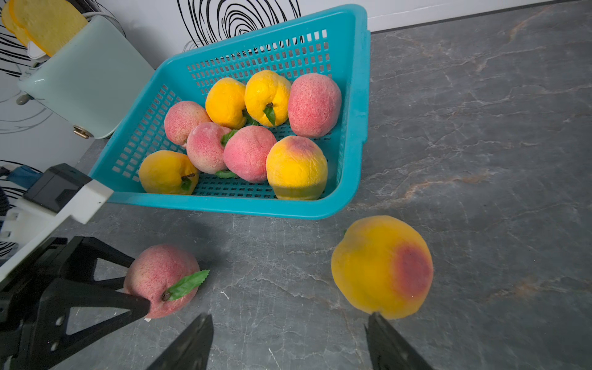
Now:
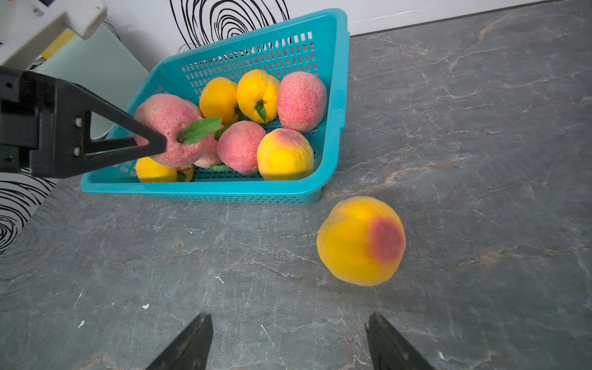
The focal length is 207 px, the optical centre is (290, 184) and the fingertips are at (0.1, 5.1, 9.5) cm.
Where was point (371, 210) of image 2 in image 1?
[395, 237]
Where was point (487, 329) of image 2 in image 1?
out of view
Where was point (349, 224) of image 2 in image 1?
[370, 250]
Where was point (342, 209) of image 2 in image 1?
[361, 231]
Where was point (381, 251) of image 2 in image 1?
[408, 284]
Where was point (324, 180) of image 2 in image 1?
[344, 204]
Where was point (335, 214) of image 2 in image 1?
[353, 235]
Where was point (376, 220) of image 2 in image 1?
[401, 248]
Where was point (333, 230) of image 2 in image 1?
[351, 256]
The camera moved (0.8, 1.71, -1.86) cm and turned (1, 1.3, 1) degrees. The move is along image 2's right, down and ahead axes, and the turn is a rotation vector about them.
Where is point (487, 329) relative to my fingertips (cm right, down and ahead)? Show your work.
In image 1: out of view, so can't triangulate
Estimated depth ≈ 17.3 cm
Right of the camera ≈ 16.5 cm
Down from the camera ≈ 11.3 cm
From the fingertips = (right, down, depth) - fingertips = (16.5, 11.3, 17.3) - (0.1, 5.1, 9.5) = (16.4, 6.2, 7.8) cm
Between the fingers? no
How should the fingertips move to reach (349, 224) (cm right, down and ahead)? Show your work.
In image 1: (370, 250)
Lens distortion: small
With the camera's turn undone = (370, 250) rotated by (-1, -1.3, -1) degrees = (366, 252)
Parallax in y = 252 - 224 = 28 px
Pixels from centre = 252 - 184 = 68 px
Depth = (focal length · move down - pixels from centre · move ahead) / parallax = (207 · 1.71 - 68 · (-1.86)) / 28 = (353.97 - (-126.48)) / 28 = 480.45 / 28 = 17.2 cm
Right of the camera ≈ 4.9 cm
Down from the camera ≈ 3.0 cm
From the fingertips = (right, down, depth) - fingertips = (4.9, 3.0, 17.2) - (0.1, 5.1, 9.5) = (4.8, -2.1, 7.7) cm
Between the fingers? no
